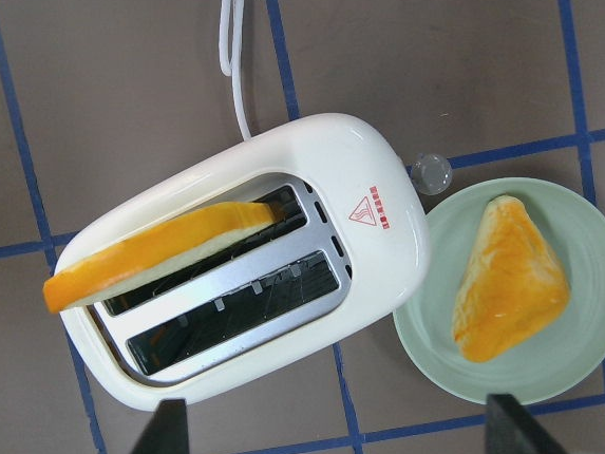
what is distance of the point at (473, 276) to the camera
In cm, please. 40.6
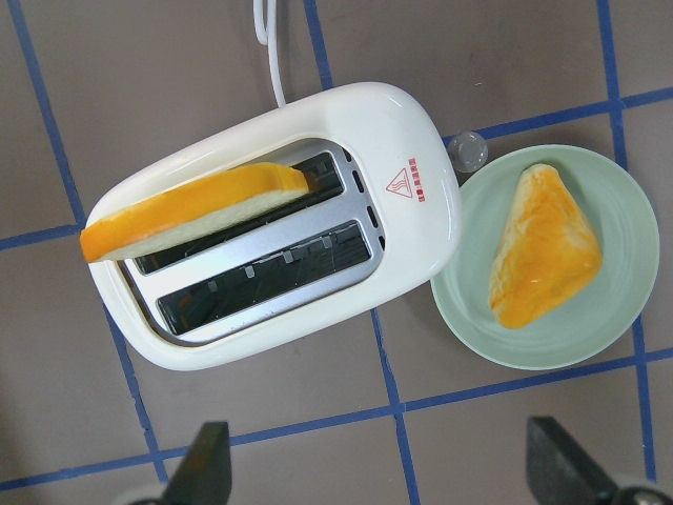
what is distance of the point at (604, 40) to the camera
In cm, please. 40.8
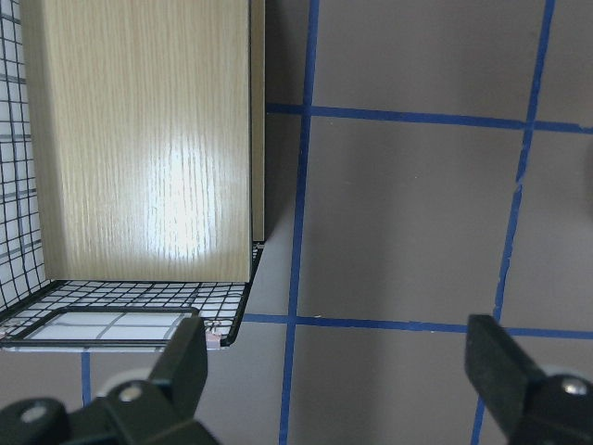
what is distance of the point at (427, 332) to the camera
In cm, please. 49.7
